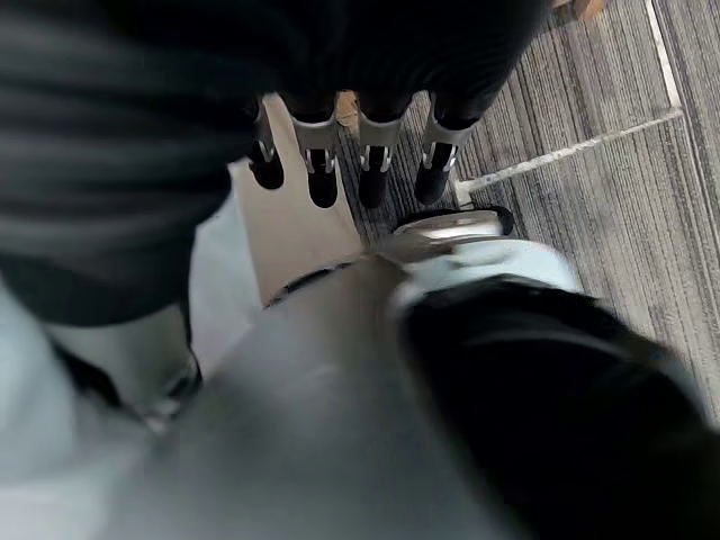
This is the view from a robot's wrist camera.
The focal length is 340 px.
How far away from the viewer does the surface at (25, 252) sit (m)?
approx. 0.06 m
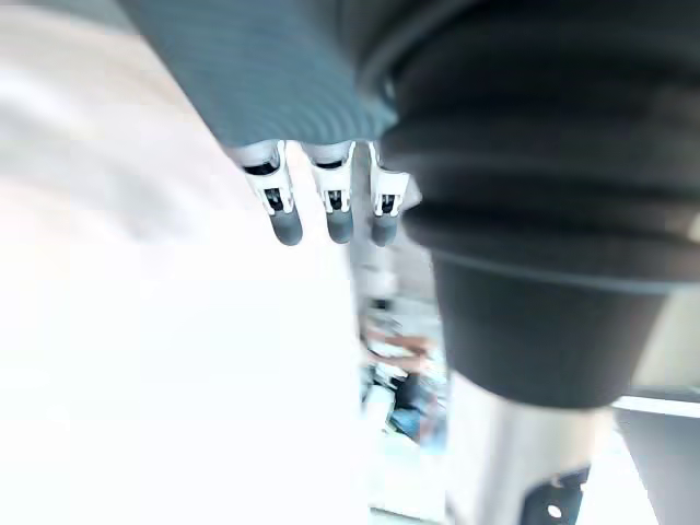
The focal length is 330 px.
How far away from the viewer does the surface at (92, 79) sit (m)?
approx. 0.16 m
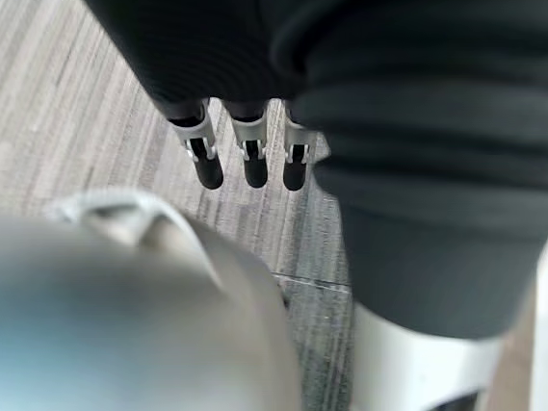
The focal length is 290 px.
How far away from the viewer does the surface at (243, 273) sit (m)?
approx. 0.14 m
